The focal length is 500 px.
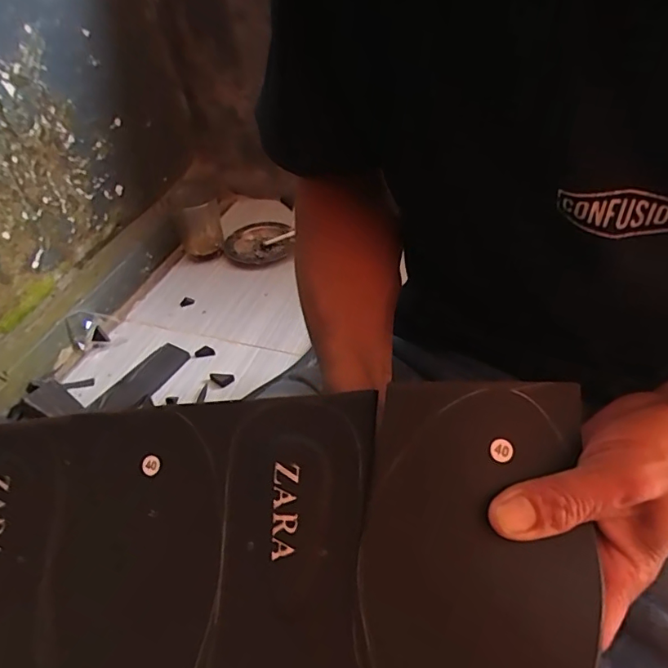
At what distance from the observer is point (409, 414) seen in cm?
23.2

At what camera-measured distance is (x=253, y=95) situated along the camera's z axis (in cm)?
80.1

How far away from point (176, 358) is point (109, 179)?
30.5cm

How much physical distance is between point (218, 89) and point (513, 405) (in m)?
0.765

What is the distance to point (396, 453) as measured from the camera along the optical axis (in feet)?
0.751

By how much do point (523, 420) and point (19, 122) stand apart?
641 millimetres

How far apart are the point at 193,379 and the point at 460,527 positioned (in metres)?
0.448

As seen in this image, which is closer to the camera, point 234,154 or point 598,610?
point 598,610

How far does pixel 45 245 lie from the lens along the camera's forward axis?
64.4cm

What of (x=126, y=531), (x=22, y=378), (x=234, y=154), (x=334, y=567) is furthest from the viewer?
(x=234, y=154)

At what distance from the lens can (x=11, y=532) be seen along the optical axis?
281mm

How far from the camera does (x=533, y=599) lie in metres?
0.207

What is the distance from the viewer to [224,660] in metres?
0.235

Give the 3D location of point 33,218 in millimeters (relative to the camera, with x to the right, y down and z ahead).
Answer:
(-371, -143, 622)

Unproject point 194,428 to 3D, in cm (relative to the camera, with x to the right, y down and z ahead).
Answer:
(-7.4, 5.0, 26.5)

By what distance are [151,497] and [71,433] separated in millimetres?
61

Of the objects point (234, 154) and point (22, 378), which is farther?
point (234, 154)

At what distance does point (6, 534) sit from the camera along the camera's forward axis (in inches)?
11.07

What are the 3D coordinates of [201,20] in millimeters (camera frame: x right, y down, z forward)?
(-196, -464, 745)

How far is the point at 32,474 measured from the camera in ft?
0.933

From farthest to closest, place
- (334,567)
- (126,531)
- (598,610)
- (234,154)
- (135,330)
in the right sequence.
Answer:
1. (234,154)
2. (135,330)
3. (126,531)
4. (334,567)
5. (598,610)

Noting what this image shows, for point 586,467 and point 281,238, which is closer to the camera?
point 586,467

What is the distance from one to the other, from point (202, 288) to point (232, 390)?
0.214 meters
